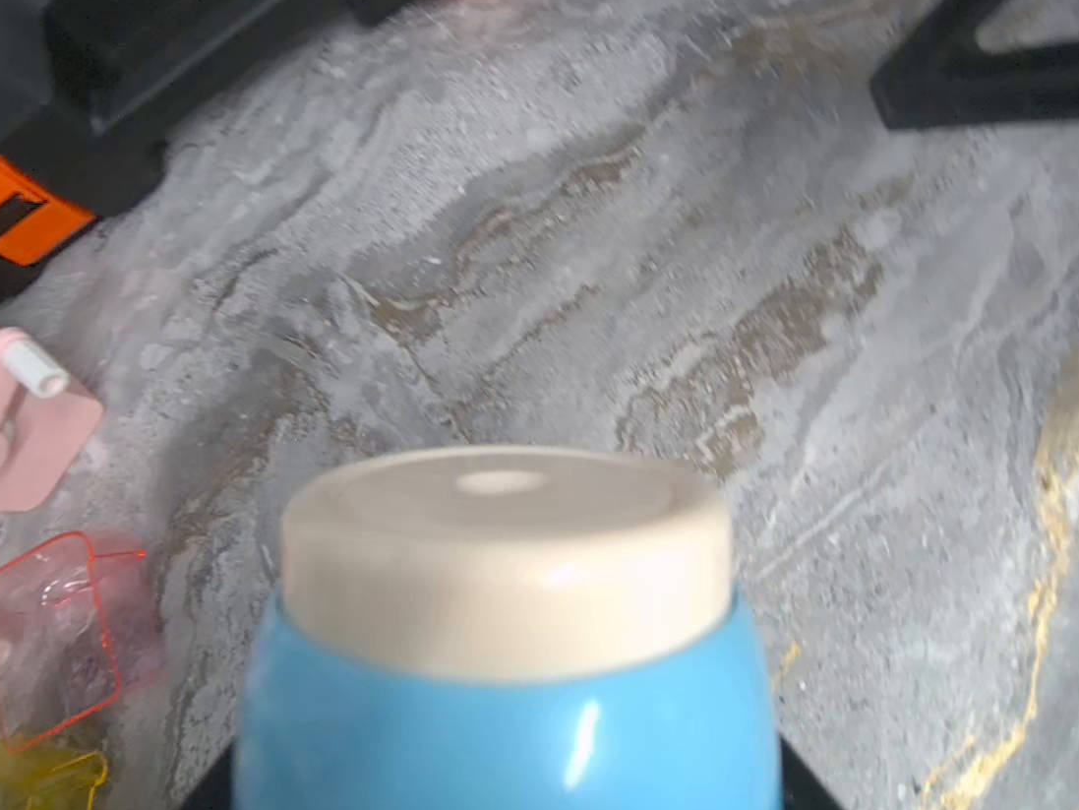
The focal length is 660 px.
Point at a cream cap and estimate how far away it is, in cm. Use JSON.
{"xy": [504, 564], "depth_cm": 5.7}
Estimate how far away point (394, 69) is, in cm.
29.9
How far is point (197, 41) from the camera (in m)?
0.266
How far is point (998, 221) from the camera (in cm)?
23.0
